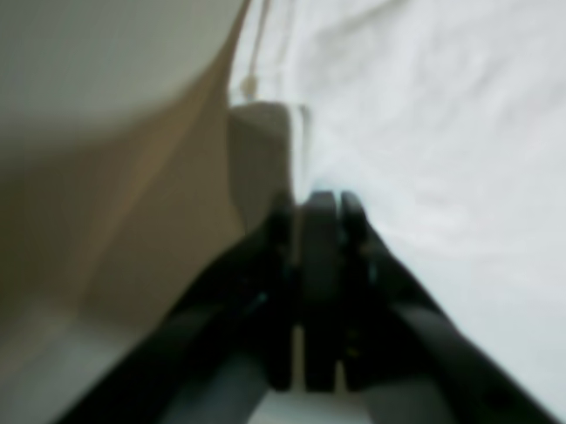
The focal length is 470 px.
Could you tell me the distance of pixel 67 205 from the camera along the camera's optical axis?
0.614ft

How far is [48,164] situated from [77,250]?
0.036 metres

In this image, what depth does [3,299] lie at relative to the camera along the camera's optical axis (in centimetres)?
17.3

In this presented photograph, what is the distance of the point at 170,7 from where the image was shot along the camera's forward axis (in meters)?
0.220

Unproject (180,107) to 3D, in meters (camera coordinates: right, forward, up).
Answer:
(-0.042, 0.206, 0.043)

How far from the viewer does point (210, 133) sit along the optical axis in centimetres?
20.4

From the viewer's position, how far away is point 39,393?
0.545 feet

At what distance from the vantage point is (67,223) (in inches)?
7.28

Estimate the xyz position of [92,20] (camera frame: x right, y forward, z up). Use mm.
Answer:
(-79, 211, 80)

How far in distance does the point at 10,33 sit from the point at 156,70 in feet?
0.189

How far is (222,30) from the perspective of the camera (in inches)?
8.68

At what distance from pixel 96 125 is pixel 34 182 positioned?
0.106ft

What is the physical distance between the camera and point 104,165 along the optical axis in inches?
7.64

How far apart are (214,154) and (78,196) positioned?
0.055 meters

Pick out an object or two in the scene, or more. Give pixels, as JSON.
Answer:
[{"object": "T-shirt", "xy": [512, 213]}]
